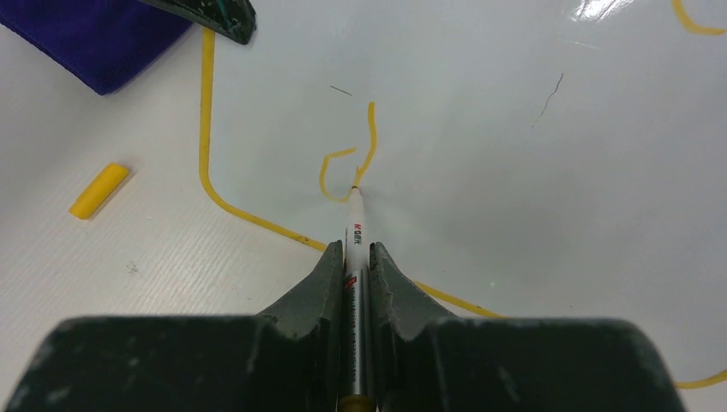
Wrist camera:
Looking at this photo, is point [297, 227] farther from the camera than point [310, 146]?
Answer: yes
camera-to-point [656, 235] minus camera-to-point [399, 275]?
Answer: 7.8 centimeters
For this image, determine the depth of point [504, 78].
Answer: 15.7 centimeters
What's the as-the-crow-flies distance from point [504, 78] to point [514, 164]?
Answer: 4.3 centimeters
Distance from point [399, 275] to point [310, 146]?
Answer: 11.4 centimeters
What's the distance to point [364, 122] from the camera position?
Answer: 18.5 centimeters
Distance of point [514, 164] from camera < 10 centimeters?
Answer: no
